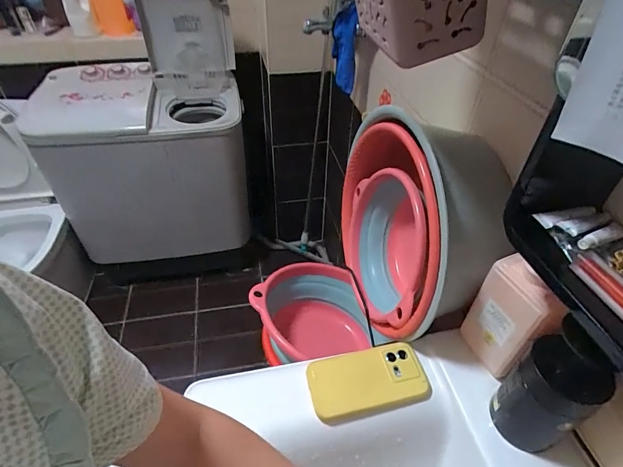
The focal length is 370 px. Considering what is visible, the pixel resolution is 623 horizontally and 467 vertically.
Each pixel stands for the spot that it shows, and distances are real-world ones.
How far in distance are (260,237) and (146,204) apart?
67.4 cm

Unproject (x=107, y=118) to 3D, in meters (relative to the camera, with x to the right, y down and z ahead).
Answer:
(-0.772, -0.436, 1.403)

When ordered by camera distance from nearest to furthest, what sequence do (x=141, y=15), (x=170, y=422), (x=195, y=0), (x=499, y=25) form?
(x=170, y=422) < (x=499, y=25) < (x=195, y=0) < (x=141, y=15)

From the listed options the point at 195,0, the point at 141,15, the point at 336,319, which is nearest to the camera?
the point at 336,319

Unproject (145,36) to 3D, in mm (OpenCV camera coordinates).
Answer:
(-727, -860, 1619)

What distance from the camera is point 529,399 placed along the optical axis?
443mm

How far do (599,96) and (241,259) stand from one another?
1866 millimetres

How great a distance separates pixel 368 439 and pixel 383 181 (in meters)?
0.434

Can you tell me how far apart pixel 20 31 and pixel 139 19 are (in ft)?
1.481

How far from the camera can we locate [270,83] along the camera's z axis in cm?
171.2

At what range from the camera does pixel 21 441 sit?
187mm

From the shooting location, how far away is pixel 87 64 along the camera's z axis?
1.501m

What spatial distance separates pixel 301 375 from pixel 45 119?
145.9cm

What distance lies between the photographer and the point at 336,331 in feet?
3.470

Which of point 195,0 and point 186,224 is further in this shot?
point 186,224

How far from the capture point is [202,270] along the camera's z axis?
75.96 inches

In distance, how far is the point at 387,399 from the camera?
0.526 m

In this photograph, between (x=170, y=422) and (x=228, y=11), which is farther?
(x=228, y=11)

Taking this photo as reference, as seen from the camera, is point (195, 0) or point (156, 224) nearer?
point (195, 0)

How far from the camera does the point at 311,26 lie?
3.517 feet

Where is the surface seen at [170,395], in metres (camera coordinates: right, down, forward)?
(-0.129, 0.148, 0.340)

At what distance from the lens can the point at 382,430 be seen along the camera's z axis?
52.7cm

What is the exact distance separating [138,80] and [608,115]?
1581mm
